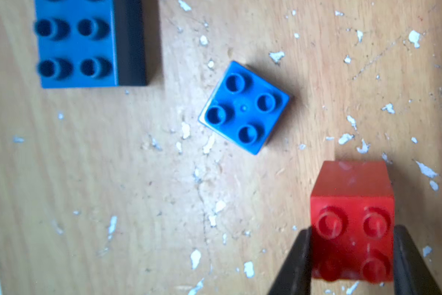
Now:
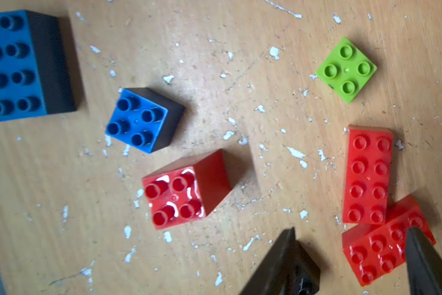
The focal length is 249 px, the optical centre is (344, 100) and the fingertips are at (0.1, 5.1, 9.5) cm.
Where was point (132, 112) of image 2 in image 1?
[242, 94]
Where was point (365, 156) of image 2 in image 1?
out of view
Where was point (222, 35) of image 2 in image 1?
[352, 8]
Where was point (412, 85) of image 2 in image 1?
out of view
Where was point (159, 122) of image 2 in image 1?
[275, 113]
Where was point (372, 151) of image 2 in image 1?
out of view
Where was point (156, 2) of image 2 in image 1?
out of view
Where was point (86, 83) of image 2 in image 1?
[166, 49]
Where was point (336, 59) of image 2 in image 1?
out of view
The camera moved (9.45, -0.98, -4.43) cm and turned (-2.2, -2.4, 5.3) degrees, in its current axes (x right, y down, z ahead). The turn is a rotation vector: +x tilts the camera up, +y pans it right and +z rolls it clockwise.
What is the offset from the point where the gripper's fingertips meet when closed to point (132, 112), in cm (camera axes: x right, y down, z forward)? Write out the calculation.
Match in image 1: (242, 94)
Lens distortion: small
With the camera's turn undone = (242, 94) rotated by (2.2, 2.4, -5.3) degrees = (253, 93)
Disparity in x = 253 - 132 = 121 px
Pixels from centre = 253 - 344 = -91 px
Depth = (focal length * move right - pixels from centre * move ahead) / disparity = (249 * 9.45 - (-91) * (-4.43)) / 121 = (2353.05 - 403.13) / 121 = 1949.92 / 121 = 16.1 cm
Right of the camera = (x - centre x) * depth / focal length = (132 - 344) * 16.1 / 249 = -13.7 cm
Down from the camera = (y - centre y) * depth / focal length = (112 - 100) * 16.1 / 249 = 0.8 cm
Offset = (right, down, depth) - fingertips = (-13.7, 0.8, 16.1) - (0.1, 5.1, 9.5) = (-13.8, -4.3, 6.6) cm
Between the fingers? no
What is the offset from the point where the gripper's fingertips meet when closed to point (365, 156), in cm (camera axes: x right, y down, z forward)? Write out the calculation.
Match in image 1: out of view, so can't triangulate
Depth by eye ≈ 17.6 cm
Right of the camera ≈ 1.5 cm
Down from the camera ≈ 3.7 cm
Offset = (right, down, depth) - fingertips = (1.5, 3.7, 17.6) - (0.1, 5.1, 9.5) = (1.4, -1.4, 8.1) cm
Between the fingers? no
